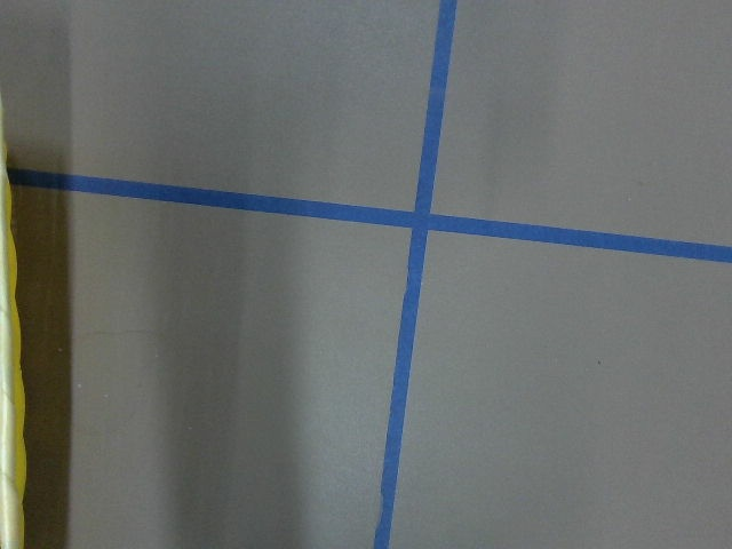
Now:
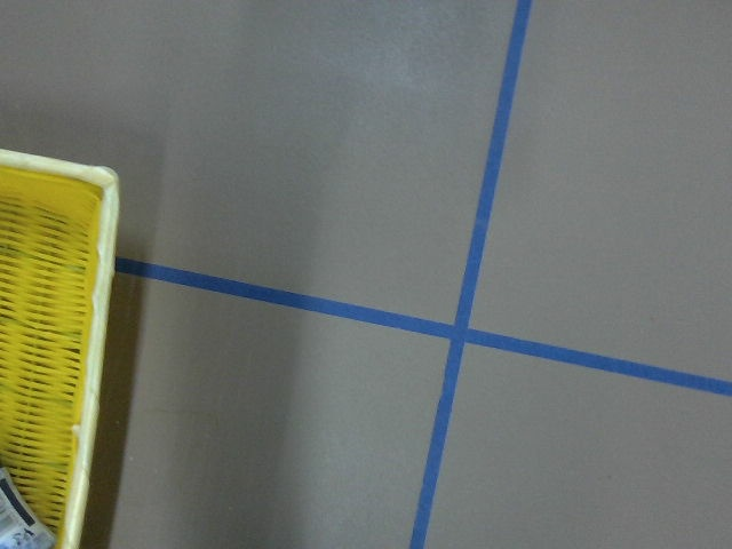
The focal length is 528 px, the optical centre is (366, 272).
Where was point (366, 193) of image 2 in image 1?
[301, 70]
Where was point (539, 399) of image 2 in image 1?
[516, 286]
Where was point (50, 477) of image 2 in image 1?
out of view
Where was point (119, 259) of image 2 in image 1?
[35, 172]
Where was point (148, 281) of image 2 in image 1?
[70, 194]
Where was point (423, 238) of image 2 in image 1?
[371, 116]
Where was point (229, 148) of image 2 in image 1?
[139, 33]
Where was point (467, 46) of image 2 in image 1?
out of view
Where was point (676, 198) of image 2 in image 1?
[660, 41]
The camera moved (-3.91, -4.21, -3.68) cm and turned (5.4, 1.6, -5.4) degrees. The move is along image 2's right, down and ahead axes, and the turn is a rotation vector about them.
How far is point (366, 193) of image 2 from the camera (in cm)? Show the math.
Same point in image 1: (301, 70)
Lens distortion: small
Corrected for the turn = (301, 70) rotated by (-5.4, -1.6, 5.4) degrees = (305, 119)
Disparity in y = 119 − 193 = -74 px
Pixels from centre = 119 − 272 = -153 px
Depth = (focal length × move down − pixels from centre × move ahead) / disparity = (528 × (-4.21) − (-153) × (-3.68)) / (-74) = (-2222.88 − 563.04) / (-74) = -2785.92 / (-74) = 37.6 cm
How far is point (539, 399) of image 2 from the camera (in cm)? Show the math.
Same point in image 1: (516, 286)
Lens distortion: small
Corrected for the turn = (516, 286) rotated by (-5.4, -1.6, 5.4) degrees = (497, 349)
Disparity in y = 349 − 399 = -50 px
Pixels from centre = 349 − 272 = 77 px
Depth = (focal length × move down − pixels from centre × move ahead) / disparity = (528 × (-4.21) − 77 × (-3.68)) / (-50) = (-2222.88 − (-283.36)) / (-50) = -1939.52 / (-50) = 38.8 cm
